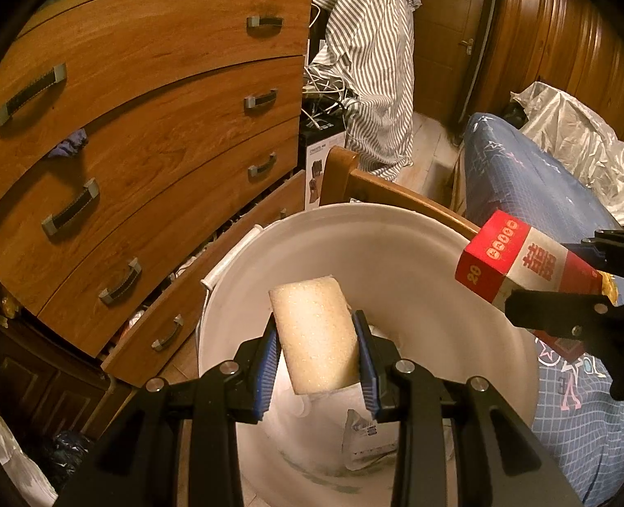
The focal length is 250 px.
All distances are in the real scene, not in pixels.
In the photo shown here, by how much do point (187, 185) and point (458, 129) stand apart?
2.479 meters

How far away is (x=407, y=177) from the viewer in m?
1.253

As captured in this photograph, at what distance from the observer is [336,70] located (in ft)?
2.597

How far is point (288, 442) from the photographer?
0.204m

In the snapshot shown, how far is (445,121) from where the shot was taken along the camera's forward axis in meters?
2.023

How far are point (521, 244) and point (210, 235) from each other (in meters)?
0.610

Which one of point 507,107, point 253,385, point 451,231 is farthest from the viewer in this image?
point 507,107

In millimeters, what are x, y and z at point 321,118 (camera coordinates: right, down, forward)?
(30, -461, 769)

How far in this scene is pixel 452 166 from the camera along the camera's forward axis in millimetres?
1425

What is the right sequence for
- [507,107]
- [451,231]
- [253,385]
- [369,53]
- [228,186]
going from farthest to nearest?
[507,107] > [369,53] > [228,186] > [451,231] > [253,385]

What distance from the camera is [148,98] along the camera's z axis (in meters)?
0.260

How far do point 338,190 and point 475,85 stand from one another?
7.525 ft

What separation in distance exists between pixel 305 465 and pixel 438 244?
0.837 feet

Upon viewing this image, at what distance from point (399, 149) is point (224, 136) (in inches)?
42.86

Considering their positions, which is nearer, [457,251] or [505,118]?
[457,251]

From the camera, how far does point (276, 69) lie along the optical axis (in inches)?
17.99

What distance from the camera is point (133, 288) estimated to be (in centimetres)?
40.1

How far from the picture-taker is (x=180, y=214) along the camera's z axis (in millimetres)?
451

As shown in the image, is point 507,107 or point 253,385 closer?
point 253,385

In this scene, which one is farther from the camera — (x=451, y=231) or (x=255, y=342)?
(x=451, y=231)

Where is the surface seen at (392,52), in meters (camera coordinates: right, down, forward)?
(0.354, -0.914, 0.822)

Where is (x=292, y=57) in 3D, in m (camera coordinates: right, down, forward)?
(-0.052, -0.476, 0.472)

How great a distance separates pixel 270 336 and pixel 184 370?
2.184ft
